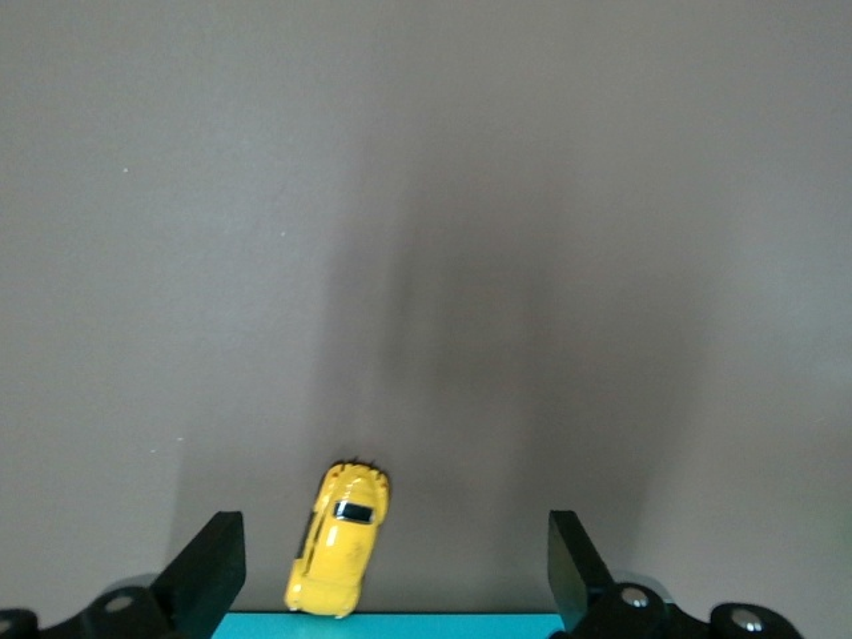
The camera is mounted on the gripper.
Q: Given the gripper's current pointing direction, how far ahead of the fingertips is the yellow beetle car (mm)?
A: 157 millimeters.
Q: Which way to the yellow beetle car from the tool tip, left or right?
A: Left.
